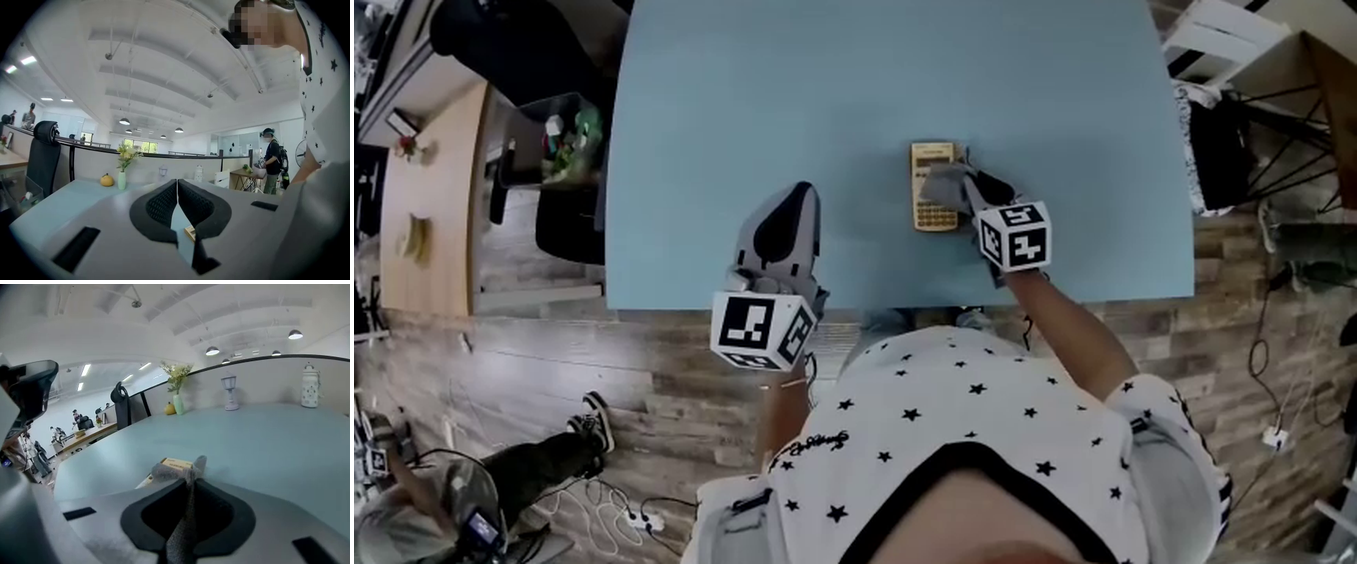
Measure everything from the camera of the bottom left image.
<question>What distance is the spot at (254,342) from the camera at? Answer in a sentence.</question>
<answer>The camera is separated from the spot at (254,342) by 3.43 m.</answer>
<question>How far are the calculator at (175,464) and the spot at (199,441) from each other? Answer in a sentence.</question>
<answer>The straight-line distance between the calculator at (175,464) and the spot at (199,441) is 0.12 m.</answer>
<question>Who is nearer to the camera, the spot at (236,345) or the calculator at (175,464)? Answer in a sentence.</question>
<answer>Looking at the spot at (236,345) and the calculator at (175,464), the camera sits closer to the calculator at (175,464).</answer>
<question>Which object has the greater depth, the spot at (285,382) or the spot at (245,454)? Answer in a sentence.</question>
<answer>Between the spot at (285,382) and the spot at (245,454), the one lying at greater depth is the spot at (285,382).</answer>
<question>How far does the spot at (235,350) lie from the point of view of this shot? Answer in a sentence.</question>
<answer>Along the camera's viewing axis, the spot at (235,350) is 4.17 m out.</answer>
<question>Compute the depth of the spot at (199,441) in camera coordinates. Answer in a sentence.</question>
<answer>The distance between the camera and the spot at (199,441) comes out to 0.27 m.</answer>
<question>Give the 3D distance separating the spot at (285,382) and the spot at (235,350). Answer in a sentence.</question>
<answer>The Euclidean distance from the spot at (285,382) to the spot at (235,350) measures 5.89 m.</answer>
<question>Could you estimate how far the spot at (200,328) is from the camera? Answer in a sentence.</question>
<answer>The spot at (200,328) appears at a camera distance of 3.29 m.</answer>
